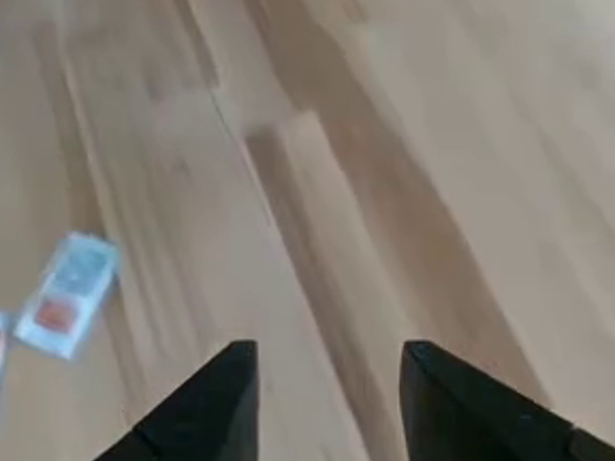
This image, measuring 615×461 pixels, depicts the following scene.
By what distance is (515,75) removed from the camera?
41.3 centimetres

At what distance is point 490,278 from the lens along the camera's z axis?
354 millimetres

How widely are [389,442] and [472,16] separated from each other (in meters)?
0.265

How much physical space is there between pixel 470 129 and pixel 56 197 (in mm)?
235

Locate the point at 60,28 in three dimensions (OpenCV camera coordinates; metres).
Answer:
(-0.159, -0.130, 0.440)

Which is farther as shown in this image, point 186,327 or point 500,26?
point 500,26

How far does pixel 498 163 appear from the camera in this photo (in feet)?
1.265

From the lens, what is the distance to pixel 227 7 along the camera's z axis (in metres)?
0.444

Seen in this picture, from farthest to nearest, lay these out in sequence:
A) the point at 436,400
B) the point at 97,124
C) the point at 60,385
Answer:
the point at 97,124 > the point at 60,385 > the point at 436,400

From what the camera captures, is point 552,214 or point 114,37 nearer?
point 552,214

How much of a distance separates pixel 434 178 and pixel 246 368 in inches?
11.94

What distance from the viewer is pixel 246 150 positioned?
0.393 m

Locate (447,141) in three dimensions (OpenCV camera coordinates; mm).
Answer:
(77, -49, 392)

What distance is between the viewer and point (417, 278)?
1.163 ft

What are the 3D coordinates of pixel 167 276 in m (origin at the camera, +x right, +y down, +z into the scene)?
(-0.073, 0.024, 0.358)

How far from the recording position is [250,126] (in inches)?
15.77

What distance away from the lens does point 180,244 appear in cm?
36.6

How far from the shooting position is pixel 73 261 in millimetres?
361

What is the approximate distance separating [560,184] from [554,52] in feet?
0.301

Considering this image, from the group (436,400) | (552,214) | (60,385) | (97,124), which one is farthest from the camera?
(97,124)

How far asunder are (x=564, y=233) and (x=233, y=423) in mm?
321

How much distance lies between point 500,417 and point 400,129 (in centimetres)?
33.0

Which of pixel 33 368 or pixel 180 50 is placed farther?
pixel 180 50
